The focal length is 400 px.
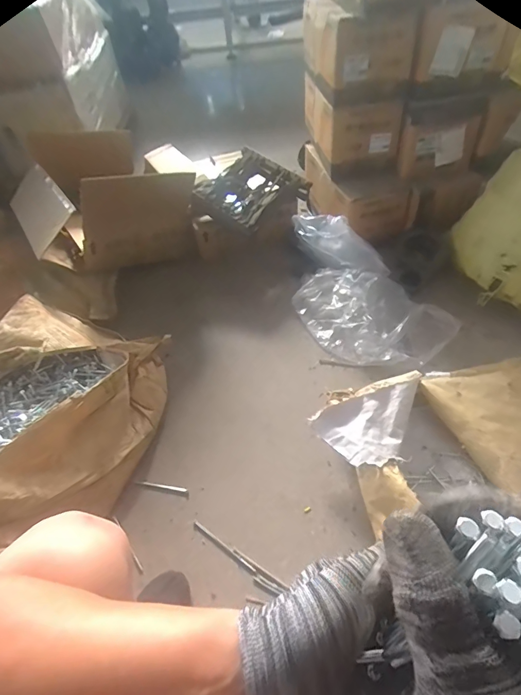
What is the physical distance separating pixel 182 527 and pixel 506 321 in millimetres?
945

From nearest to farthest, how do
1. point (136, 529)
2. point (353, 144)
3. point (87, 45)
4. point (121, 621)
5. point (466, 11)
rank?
point (121, 621), point (136, 529), point (466, 11), point (353, 144), point (87, 45)

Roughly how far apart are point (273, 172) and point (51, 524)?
1.168 m

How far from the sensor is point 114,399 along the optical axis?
895 millimetres

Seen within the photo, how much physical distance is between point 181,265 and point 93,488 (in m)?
0.753

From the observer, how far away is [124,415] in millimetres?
891

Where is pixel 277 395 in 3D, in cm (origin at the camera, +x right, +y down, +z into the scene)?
(4.3, 11.9, 98.8)

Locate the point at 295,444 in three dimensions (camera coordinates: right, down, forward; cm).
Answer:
(7.8, 21.6, 88.6)

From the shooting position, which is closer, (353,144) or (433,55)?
(433,55)

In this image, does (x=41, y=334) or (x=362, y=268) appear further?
(x=362, y=268)

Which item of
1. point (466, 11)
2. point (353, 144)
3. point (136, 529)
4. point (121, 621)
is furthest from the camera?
point (353, 144)

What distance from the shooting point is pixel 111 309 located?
3.973 feet

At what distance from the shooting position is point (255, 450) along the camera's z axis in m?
0.893

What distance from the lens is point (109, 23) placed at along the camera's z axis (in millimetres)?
1979

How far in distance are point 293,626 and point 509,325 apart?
1.067 metres

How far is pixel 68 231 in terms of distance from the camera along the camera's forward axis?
113.1 centimetres

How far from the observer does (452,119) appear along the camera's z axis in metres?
1.059

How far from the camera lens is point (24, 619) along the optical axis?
9.44 inches

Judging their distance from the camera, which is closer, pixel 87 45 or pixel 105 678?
pixel 105 678

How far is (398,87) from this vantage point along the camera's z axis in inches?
40.31

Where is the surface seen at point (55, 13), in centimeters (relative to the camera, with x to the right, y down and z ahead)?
(-61.4, -99.9, 119.3)

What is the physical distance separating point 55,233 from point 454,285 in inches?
42.86
